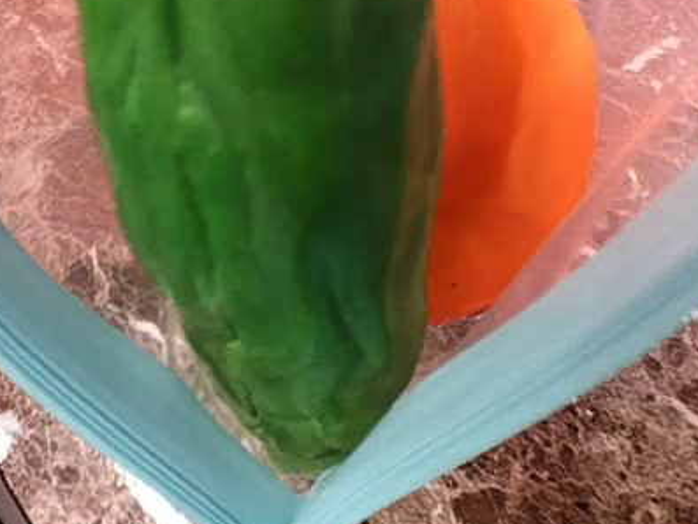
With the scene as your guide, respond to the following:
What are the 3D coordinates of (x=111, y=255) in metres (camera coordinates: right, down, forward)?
(-0.089, -0.001, 0.214)

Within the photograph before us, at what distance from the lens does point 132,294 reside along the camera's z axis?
209 millimetres

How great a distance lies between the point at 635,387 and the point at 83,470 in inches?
7.66

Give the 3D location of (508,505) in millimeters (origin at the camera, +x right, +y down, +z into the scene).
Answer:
(54, 80, 184)

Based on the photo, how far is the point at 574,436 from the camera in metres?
0.190

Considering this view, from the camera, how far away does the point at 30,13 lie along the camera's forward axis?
25.8cm

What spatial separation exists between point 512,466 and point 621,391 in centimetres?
4.7

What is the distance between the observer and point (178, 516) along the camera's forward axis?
0.185 metres

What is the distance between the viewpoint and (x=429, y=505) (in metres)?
0.185

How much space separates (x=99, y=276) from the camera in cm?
21.2

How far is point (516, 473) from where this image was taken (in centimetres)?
18.8

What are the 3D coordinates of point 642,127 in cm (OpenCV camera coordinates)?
(12.3, -5.2, 22.7)

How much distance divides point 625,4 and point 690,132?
0.071 metres

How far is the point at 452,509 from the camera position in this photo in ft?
0.606

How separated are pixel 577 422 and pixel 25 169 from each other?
23.7 cm

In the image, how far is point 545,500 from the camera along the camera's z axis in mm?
184
